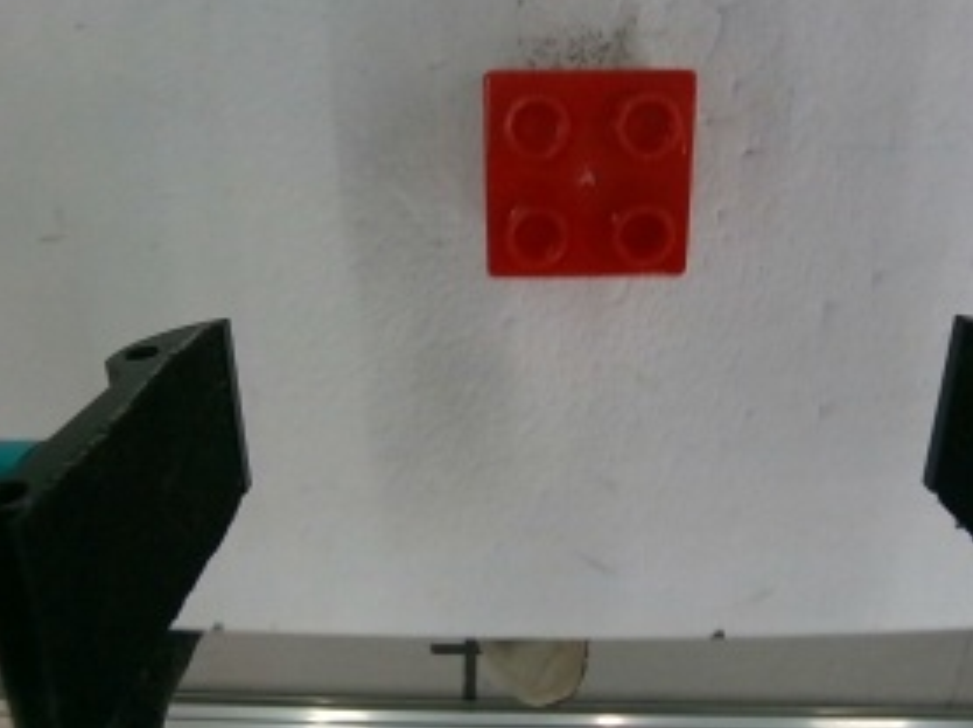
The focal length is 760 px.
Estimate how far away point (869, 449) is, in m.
0.177
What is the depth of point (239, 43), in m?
0.147
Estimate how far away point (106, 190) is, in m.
0.156
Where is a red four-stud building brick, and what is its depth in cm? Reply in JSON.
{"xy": [589, 173], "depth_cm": 11.6}
